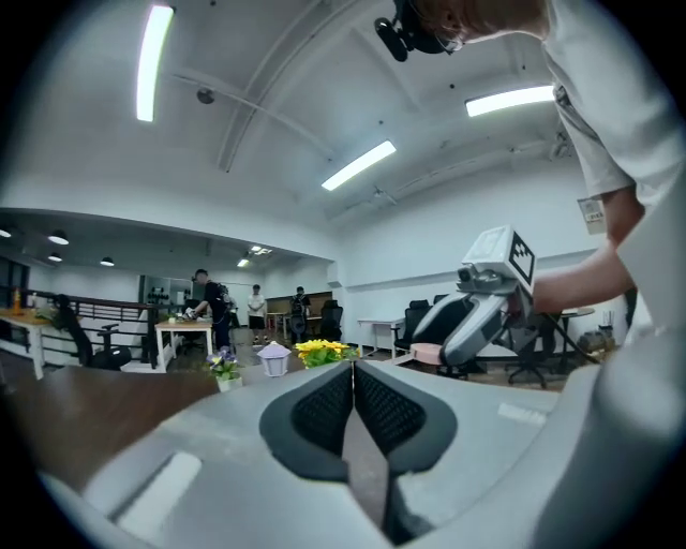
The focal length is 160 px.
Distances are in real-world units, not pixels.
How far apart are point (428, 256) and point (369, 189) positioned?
1.74 m

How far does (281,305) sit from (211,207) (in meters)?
3.73

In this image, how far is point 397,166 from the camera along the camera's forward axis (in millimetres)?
2341

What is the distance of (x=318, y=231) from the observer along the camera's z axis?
358.5 centimetres

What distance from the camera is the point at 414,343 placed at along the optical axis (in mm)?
201

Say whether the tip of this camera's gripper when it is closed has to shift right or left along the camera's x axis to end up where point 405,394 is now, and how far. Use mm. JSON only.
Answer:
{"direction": "right", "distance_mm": 19}

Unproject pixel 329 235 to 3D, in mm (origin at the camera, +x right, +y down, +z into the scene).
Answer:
(-419, -1047, 3797)

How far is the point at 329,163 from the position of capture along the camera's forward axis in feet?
8.10

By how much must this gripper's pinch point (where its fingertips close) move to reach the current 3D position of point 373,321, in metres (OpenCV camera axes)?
(0.472, 0.715, 2.740)

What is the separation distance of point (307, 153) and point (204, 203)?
6.180 ft

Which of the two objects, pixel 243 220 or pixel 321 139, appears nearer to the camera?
pixel 321 139

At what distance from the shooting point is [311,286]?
441.6cm

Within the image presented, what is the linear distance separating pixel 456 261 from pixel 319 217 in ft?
9.82

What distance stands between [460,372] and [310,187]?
3.92 meters

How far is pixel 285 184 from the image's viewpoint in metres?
2.92

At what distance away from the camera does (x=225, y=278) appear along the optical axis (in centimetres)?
468.6

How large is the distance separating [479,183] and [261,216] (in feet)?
12.71

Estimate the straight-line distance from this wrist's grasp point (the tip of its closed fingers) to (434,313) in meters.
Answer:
0.16

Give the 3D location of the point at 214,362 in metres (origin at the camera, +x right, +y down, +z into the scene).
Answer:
(-0.366, 0.234, 0.344)

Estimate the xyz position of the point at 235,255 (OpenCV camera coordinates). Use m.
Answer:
(-3.921, -0.811, 4.988)

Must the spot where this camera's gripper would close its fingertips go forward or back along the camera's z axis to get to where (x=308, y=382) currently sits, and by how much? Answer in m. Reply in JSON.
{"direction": "back", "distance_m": 0.035}

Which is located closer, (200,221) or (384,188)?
(200,221)

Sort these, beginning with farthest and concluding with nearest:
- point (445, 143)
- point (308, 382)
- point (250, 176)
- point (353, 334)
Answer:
point (353, 334)
point (250, 176)
point (445, 143)
point (308, 382)

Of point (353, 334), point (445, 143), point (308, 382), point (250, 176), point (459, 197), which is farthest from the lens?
point (353, 334)

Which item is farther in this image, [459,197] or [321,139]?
[459,197]

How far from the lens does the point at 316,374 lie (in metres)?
0.08

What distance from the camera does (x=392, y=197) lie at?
293.0 cm
